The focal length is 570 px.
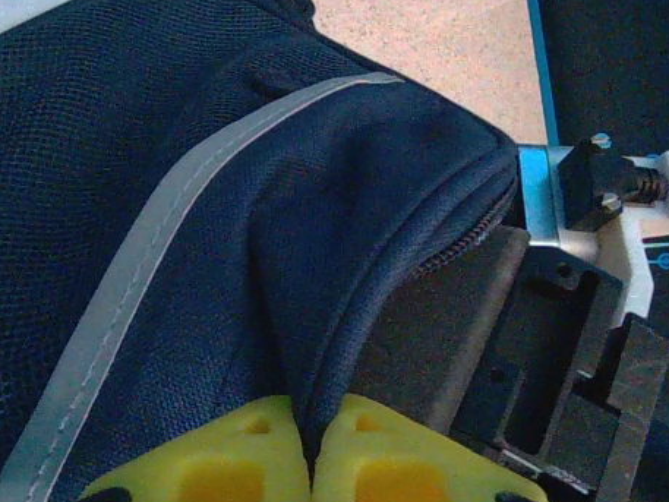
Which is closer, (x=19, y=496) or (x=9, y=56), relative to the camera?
(x=19, y=496)

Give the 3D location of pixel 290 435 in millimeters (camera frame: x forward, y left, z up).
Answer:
(77, 6, -24)

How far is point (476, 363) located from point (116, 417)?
6.9cm

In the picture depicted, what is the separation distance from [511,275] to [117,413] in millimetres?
81

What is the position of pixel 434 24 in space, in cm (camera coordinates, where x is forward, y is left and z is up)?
(49.4, -8.7, 19.9)

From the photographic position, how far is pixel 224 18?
187 mm

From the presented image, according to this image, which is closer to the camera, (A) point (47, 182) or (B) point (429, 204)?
(B) point (429, 204)

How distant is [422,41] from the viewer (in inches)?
18.78

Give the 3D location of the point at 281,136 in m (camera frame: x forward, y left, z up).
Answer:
(0.120, 0.011, 0.024)

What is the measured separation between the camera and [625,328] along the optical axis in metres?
0.126

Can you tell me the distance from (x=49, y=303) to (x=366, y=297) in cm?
8.3

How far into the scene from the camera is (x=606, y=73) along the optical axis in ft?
2.196

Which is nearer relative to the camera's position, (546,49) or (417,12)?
(417,12)

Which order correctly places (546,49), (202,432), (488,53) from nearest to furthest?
(202,432)
(488,53)
(546,49)

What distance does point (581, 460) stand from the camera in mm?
114

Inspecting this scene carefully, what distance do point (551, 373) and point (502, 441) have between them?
18mm

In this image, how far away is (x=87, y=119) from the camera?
154mm

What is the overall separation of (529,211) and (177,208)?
107 millimetres

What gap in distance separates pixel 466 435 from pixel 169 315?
6.1cm

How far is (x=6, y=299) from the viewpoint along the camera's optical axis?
0.125m

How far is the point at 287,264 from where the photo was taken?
0.102 meters

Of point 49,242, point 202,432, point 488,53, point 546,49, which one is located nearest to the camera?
point 202,432

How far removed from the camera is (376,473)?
72mm
